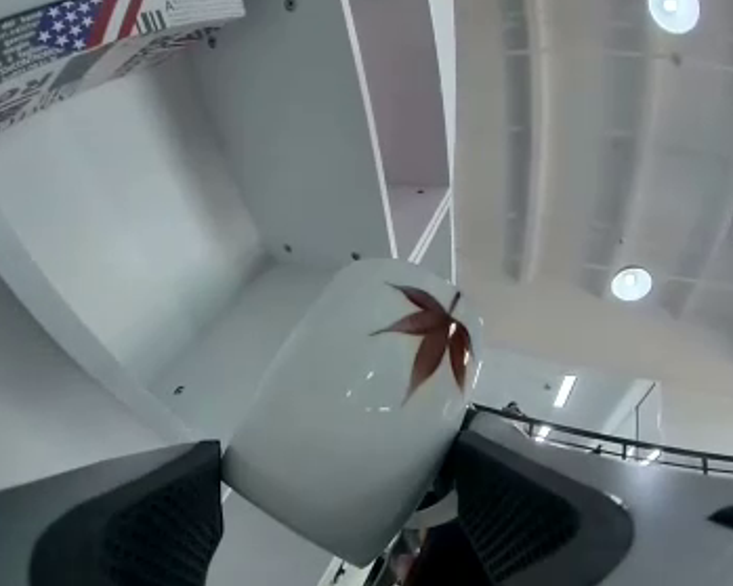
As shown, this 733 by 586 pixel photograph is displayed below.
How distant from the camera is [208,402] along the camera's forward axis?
34.7 centimetres

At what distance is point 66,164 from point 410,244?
0.486 metres

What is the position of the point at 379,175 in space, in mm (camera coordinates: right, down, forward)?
(16, -138, 359)

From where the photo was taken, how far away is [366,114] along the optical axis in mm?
311

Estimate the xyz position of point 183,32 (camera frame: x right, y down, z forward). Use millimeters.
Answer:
(-160, -237, 210)

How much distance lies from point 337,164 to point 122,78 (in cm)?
28.6

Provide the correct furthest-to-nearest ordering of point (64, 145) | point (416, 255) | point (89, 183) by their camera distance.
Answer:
point (416, 255)
point (89, 183)
point (64, 145)

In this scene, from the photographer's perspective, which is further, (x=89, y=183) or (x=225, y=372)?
(x=225, y=372)

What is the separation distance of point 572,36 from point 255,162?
4.975 m

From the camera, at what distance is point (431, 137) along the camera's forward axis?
605 millimetres

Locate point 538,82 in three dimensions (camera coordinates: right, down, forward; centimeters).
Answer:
(247.9, -293.3, 374.8)

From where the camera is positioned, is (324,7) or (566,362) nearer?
(324,7)

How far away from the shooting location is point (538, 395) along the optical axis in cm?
626.7

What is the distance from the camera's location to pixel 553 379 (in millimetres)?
5857

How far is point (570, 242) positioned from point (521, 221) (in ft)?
2.900

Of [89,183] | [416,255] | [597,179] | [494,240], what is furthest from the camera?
[494,240]

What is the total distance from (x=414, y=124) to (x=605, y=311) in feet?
20.005

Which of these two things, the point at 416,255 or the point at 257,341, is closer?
the point at 257,341

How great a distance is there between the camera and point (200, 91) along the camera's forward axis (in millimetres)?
361

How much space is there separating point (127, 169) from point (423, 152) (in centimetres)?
54.1

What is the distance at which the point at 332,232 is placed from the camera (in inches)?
17.56

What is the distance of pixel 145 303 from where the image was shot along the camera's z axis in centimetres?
36.0

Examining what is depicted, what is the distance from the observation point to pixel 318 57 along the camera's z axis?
285mm
